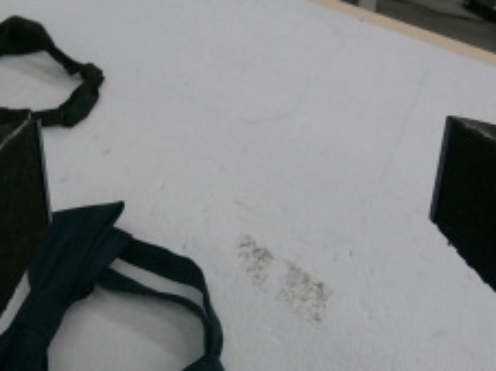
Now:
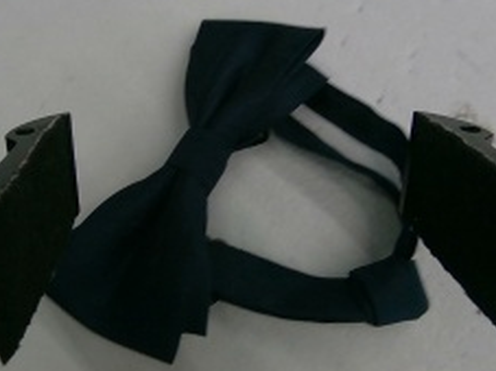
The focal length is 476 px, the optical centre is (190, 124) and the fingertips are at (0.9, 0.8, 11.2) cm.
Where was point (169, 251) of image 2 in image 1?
out of view
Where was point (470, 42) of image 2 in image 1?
[244, 193]
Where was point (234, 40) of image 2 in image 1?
[64, 222]
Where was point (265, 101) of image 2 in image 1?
[84, 260]
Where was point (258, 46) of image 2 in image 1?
[79, 222]
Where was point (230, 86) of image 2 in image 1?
[63, 257]
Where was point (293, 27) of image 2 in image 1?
[105, 204]
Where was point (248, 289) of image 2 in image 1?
out of view
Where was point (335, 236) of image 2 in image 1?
[161, 358]
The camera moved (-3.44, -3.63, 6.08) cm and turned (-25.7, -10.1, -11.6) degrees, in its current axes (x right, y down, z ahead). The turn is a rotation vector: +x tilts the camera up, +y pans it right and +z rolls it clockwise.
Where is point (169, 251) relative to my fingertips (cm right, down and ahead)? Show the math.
Match in image 1: out of view, so can't triangulate
Depth by eye ≈ 14.2 cm
Right of the camera = (x - centre x) × depth / focal length = (169 - 190) × 14.2 / 476 = -0.6 cm
Down from the camera = (y - centre y) × depth / focal length = (251 - 124) × 14.2 / 476 = 3.8 cm
From the fingertips = (right, down, depth) - fingertips = (-0.6, 3.8, 14.2) - (0.9, 0.8, 11.2) = (-1.5, 3.0, 3.0) cm
Between the fingers? no
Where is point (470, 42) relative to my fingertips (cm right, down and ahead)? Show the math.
Match in image 1: (244, 193)
Lens distortion: small
Without the rotation = (244, 193) rotated by (25.7, 10.1, 11.6) degrees = (342, -6)
Parallax in x = 342 - 470 = -128 px
Pixels from centre = 342 - 190 = 152 px
Depth = (focal length × move right - pixels from centre × move ahead) / parallax = (476 × (-3.44) - 152 × 6.08) / (-128) = (-1637.44 - 924.16) / (-128) = -2561.6 / (-128) = 20.0 cm
Right of the camera = (x - centre x) × depth / focal length = (470 - 190) × 20.0 / 476 = 11.8 cm
Down from the camera = (y - centre y) × depth / focal length = (42 - 124) × 20.0 / 476 = -3.4 cm
From the fingertips = (right, down, depth) - fingertips = (11.8, -3.4, 20.0) - (0.9, 0.8, 11.2) = (10.9, -4.2, 8.8) cm
Between the fingers? no
